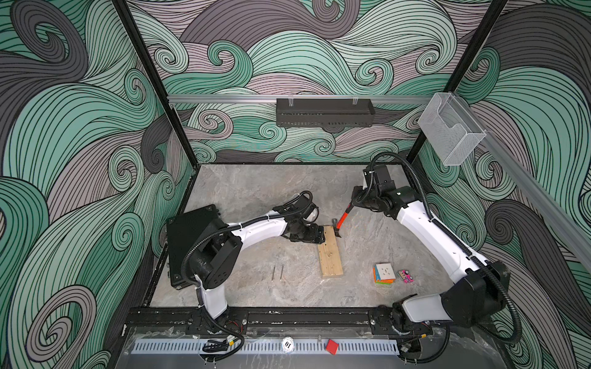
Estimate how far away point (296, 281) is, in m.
0.836
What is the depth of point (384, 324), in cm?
72.9
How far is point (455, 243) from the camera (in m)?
0.456
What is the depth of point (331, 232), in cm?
92.5
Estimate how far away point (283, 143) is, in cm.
118.1
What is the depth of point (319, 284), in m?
0.833
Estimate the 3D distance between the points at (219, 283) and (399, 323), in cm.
54.0
